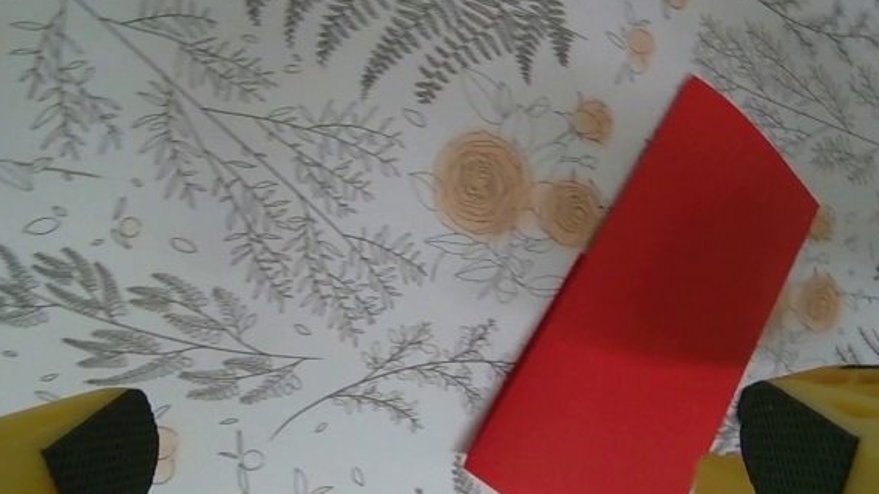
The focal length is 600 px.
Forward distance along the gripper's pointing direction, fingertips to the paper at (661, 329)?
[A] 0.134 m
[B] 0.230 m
A
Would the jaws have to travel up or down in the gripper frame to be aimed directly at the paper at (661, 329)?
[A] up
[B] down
B
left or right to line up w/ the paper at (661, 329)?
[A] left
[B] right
B
